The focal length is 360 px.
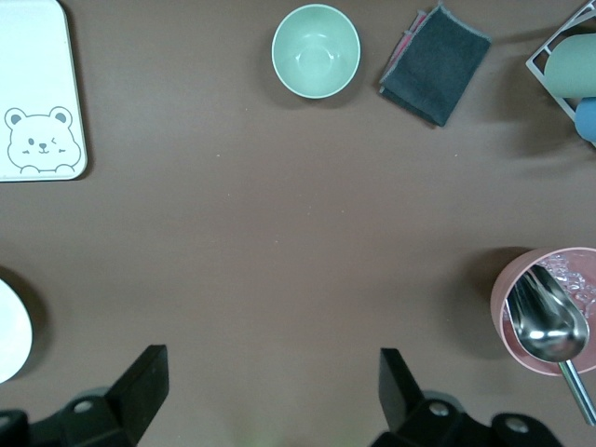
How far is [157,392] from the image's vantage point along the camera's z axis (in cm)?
14.0

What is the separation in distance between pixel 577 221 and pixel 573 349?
0.204m

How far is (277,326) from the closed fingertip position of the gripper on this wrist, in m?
0.471

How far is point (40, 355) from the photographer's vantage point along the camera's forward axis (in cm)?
63.4

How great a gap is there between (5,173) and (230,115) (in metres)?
0.375

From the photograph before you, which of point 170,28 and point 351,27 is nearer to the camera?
point 351,27

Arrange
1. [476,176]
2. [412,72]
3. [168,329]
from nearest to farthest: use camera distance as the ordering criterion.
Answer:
[412,72], [476,176], [168,329]

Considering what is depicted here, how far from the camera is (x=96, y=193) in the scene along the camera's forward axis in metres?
0.580

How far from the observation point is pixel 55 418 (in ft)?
0.337

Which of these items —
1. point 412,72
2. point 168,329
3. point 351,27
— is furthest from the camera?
point 168,329

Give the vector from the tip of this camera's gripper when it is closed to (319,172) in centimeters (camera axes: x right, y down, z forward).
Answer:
(4.2, -14.2, 40.6)

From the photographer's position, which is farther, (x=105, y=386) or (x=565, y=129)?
(x=105, y=386)

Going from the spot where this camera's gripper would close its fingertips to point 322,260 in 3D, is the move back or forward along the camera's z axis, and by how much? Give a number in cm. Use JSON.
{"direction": "forward", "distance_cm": 43.3}

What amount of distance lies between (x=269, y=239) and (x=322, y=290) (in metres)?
0.123

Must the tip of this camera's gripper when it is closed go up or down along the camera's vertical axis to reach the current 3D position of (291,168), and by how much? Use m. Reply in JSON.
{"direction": "up", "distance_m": 0.150}

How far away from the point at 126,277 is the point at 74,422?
55.8 cm

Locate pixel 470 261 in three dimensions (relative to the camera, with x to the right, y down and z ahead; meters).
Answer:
(0.282, 0.060, 0.595)

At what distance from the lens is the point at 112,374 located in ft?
2.097

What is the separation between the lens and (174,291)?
0.609 meters

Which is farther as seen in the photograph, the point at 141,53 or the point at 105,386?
the point at 105,386

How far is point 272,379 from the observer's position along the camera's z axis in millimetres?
638

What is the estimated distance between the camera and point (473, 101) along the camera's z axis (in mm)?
548

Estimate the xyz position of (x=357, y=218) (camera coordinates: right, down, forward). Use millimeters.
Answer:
(92, -11, 583)

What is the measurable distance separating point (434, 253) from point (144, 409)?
1.778 ft

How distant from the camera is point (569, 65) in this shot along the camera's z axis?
46.6 cm

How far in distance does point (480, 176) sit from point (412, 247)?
0.509 feet

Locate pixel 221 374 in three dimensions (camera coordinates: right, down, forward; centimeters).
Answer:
(-14.0, 26.6, 63.7)
